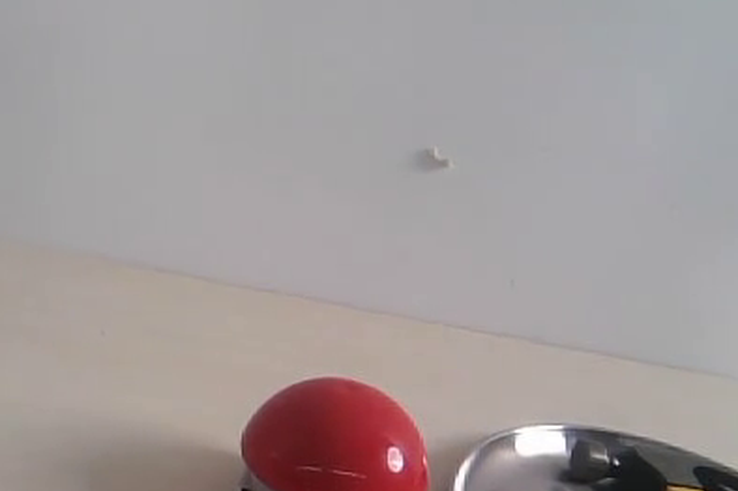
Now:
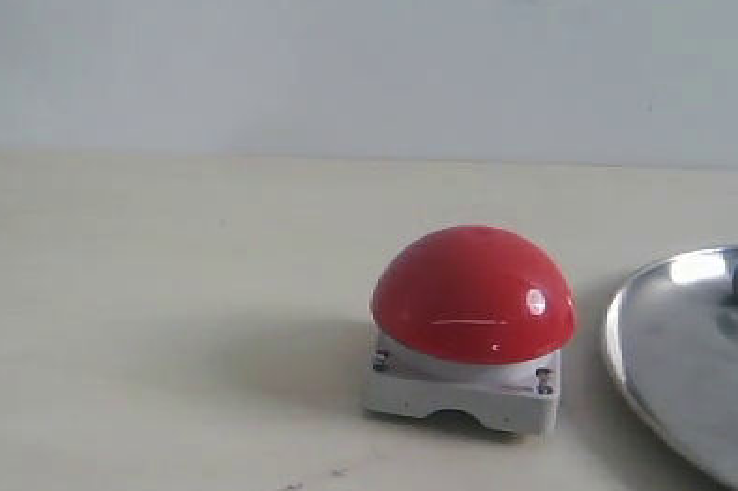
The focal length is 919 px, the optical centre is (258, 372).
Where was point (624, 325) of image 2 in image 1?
[470, 488]
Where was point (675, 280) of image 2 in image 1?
[518, 451]
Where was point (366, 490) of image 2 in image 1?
out of view
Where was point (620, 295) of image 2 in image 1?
[469, 459]
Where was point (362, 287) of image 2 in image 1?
[234, 417]
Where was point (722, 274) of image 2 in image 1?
[561, 451]
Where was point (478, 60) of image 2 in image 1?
[366, 218]
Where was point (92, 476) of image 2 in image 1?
out of view
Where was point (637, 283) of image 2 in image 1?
[485, 450]
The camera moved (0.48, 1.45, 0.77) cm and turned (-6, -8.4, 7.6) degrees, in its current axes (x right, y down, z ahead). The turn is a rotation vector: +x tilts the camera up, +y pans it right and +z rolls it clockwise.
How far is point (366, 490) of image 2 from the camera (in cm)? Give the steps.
Same point in image 1: out of view, so can't triangulate
Estimated depth: about 38.0 cm
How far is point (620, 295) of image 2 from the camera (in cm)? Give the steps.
Same point in image 1: (469, 459)
Lens distortion: small
With the camera's turn undone = (469, 459) rotated by (6, 8.4, -7.6) degrees = (620, 325)
Shift in y = 325 - 295 = 30 px
Pixels from centre = 325 - 372 = -47 px
Depth = (focal length * move down - pixels from centre * move ahead) / shift = (919 * 1.45 - (-47) * 0.77) / 30 = (1332.55 - (-36.19)) / 30 = 1368.74 / 30 = 45.6 cm
